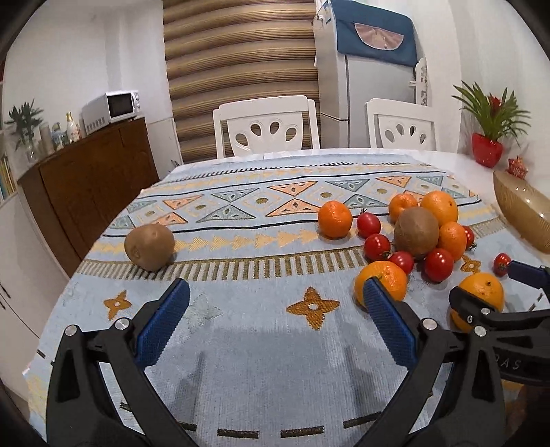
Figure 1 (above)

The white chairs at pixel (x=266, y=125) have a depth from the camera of 696 mm.
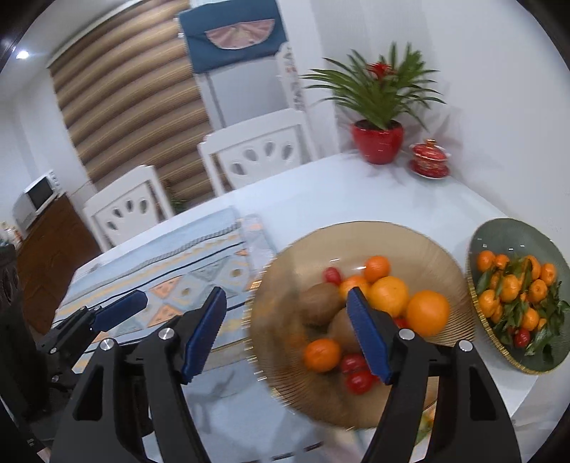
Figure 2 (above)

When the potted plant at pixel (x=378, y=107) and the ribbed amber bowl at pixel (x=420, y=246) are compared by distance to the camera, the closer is the ribbed amber bowl.
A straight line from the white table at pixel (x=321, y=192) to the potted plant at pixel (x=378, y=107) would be 274 mm long.
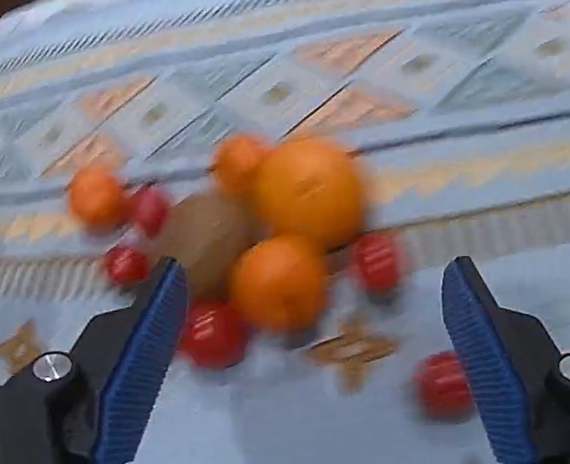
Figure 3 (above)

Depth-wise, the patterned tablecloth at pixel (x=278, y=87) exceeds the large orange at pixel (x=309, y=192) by 117 mm.
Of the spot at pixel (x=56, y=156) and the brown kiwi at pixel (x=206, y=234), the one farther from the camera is the spot at pixel (x=56, y=156).
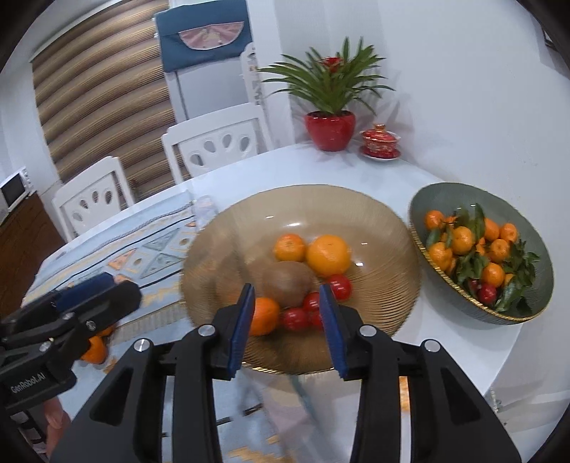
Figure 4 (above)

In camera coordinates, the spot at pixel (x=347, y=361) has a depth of 67 mm.
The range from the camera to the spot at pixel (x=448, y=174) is 423 mm.
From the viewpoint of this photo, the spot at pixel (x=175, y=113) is 908 mm away.
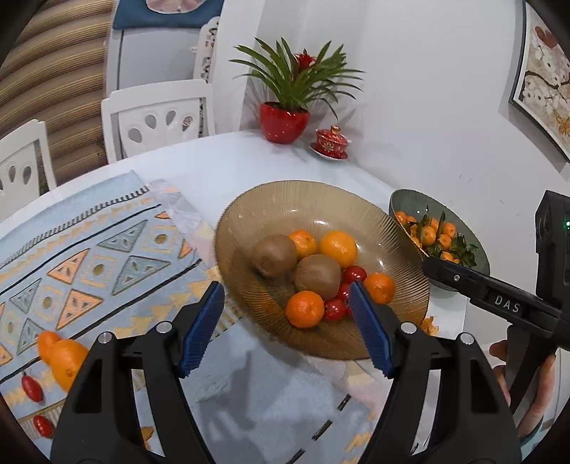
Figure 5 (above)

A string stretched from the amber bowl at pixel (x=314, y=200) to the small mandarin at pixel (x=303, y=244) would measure 89 mm.
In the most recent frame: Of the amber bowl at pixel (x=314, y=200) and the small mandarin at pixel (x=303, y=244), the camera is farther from the amber bowl.
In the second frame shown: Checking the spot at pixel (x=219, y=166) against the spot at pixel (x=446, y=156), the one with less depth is the spot at pixel (x=446, y=156).
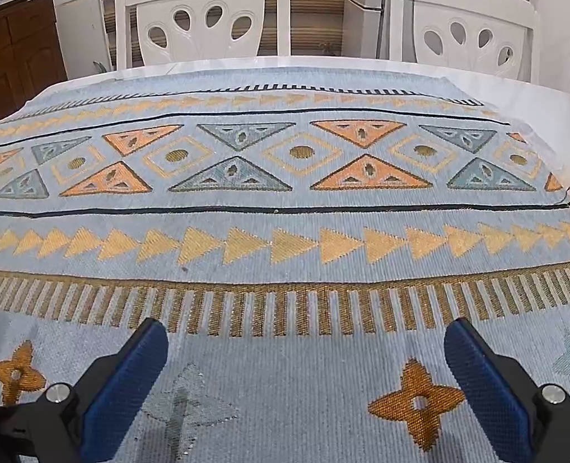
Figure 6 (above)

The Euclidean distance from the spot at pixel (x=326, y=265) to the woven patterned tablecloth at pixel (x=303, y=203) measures 52 mm.
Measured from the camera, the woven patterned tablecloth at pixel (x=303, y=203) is 221 mm away.
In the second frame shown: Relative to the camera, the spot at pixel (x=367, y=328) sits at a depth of 81 mm.
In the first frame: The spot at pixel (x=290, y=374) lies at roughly 118 mm from the camera.
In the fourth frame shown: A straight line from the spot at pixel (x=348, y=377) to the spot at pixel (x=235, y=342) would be 44 mm long.
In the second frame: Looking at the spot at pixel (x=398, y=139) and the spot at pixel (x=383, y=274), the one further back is the spot at pixel (x=398, y=139).
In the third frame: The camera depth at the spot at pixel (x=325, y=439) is 218 mm.
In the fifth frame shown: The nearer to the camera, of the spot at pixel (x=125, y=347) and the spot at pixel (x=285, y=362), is the spot at pixel (x=125, y=347).
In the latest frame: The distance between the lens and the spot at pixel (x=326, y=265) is 185 mm.
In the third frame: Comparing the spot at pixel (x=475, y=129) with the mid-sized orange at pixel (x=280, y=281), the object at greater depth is the spot at pixel (x=475, y=129).
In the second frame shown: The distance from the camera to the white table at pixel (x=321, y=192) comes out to 521 mm.
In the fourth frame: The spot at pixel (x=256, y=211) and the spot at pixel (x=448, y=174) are 473 mm apart.
